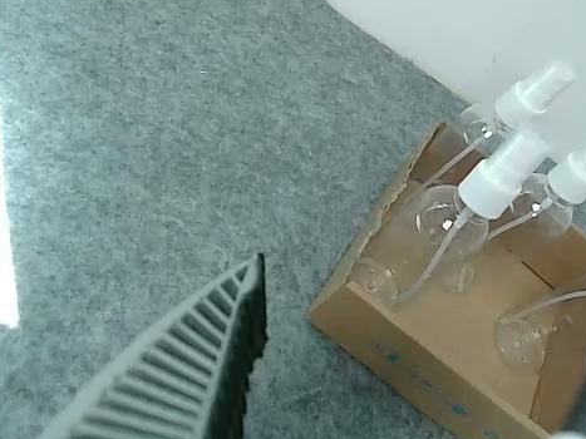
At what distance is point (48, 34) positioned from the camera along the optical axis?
1.168 ft

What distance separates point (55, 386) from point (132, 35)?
0.229 metres

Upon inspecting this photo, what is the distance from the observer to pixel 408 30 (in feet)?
1.581

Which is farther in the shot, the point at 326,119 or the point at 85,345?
the point at 326,119

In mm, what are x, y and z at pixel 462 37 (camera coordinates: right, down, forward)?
(143, -154, 468)

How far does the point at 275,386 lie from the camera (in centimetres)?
30.7

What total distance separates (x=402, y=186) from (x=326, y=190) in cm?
5.9

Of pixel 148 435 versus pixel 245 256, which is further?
pixel 245 256

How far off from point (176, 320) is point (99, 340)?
0.196m

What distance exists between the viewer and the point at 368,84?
45.8cm

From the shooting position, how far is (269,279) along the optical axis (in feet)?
1.101

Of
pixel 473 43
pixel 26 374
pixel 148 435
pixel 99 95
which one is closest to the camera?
pixel 148 435

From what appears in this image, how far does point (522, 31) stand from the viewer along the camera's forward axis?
44.7 centimetres

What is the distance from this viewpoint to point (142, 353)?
97mm

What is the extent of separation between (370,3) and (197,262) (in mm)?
286

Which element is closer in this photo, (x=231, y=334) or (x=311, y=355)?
(x=231, y=334)

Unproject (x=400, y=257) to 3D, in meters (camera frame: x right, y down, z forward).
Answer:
(0.073, 0.026, 0.380)

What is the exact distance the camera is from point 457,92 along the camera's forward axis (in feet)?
1.654

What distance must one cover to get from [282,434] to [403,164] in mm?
221

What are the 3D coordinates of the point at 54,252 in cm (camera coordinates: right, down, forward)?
(-11.9, 1.7, 29.5)

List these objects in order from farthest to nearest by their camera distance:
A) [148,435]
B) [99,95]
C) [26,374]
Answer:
[99,95] → [26,374] → [148,435]

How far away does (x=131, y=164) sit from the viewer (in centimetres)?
33.5

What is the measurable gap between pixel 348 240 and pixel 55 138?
0.185 meters
